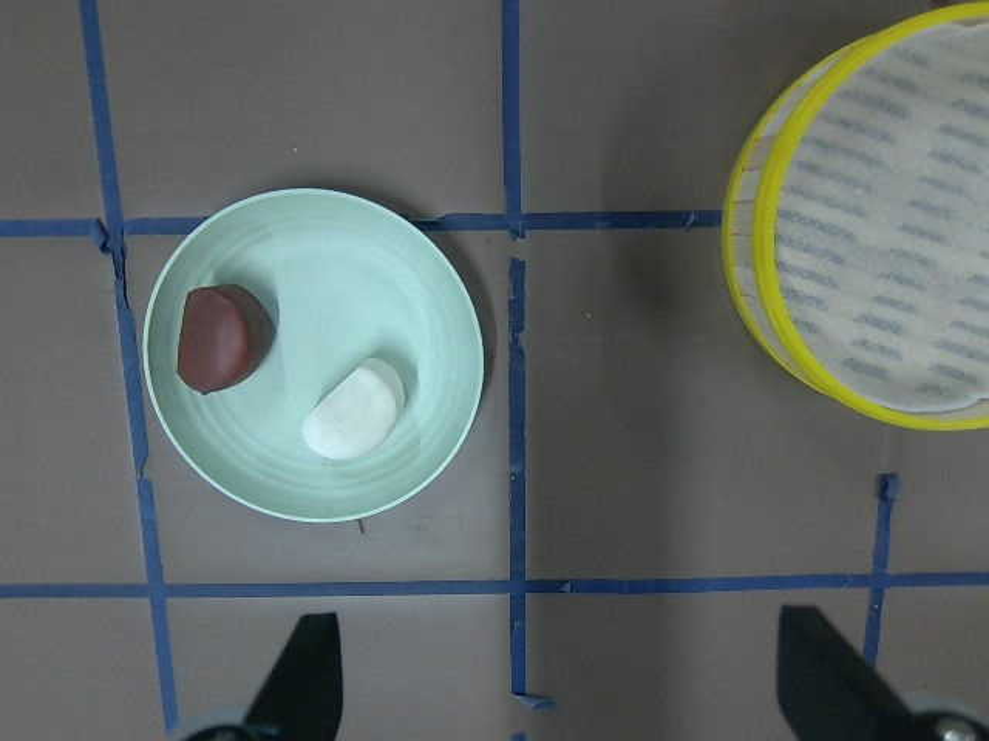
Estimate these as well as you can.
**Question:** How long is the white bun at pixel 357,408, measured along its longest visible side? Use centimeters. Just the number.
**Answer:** 6.4

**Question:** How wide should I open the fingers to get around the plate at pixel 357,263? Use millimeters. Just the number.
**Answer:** 198

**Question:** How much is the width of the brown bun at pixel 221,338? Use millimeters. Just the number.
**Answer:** 52

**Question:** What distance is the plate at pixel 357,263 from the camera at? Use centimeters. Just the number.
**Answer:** 43.1

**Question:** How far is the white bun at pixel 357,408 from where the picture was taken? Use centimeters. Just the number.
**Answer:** 41.0

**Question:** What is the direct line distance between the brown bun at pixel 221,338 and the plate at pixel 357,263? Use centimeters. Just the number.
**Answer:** 8.9

